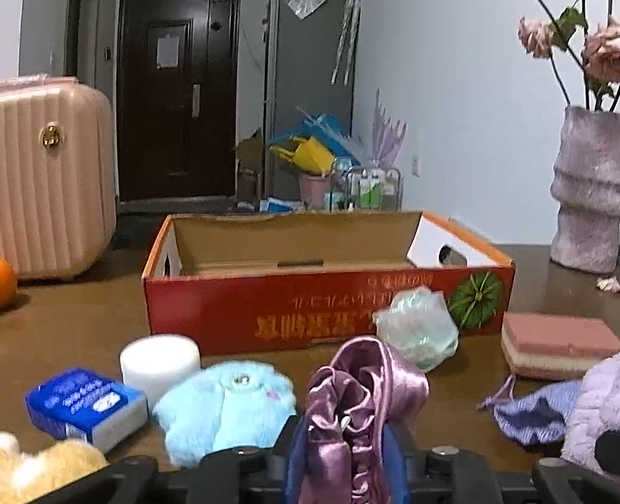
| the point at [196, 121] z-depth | 4.68 m |
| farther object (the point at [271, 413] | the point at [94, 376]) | the point at [94, 376] |
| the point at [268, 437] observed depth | 0.26 m |
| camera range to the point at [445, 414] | 0.33 m |
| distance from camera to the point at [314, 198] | 2.83 m |
